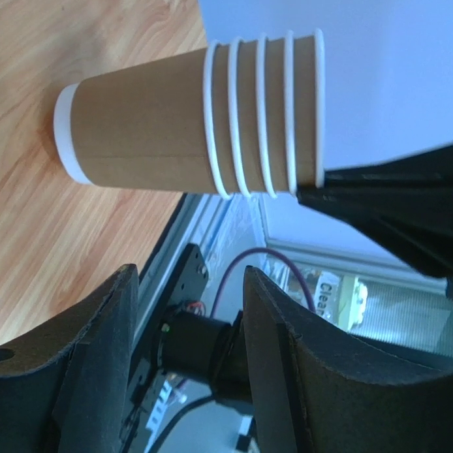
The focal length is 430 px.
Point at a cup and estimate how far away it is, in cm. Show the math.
Position in the image: (199, 122)
Edge pixels: (187, 53), (193, 192)
Apparent size = √((193 − 187)² + (192 − 53)²) = 139 px
Real size ≈ 7.0 cm
Distance from the camera = focal length × real size ÷ apparent size = 430 × 7.0 ÷ 139 = 21.7 cm
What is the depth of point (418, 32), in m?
0.416
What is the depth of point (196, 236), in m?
0.478
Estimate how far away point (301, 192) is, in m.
0.211
